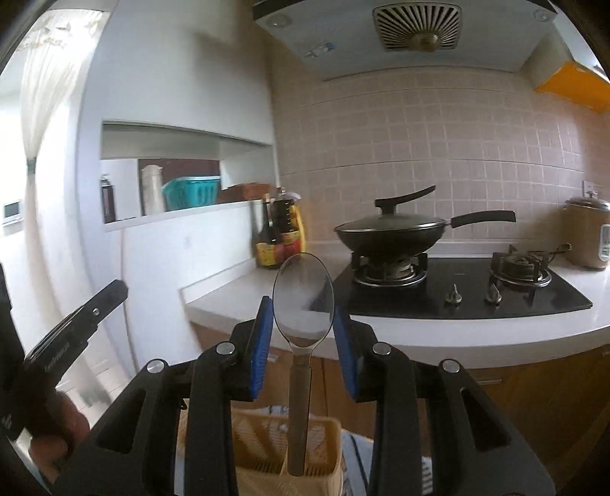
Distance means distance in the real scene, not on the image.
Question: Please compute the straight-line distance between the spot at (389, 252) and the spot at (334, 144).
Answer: 53.6 cm

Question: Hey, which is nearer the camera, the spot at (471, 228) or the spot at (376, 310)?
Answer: The spot at (376, 310)

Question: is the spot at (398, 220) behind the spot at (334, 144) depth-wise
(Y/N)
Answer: N

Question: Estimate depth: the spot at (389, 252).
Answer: 52.7 cm

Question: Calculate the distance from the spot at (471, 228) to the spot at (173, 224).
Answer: 96.2 cm

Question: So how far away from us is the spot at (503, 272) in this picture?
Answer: 46.0 cm

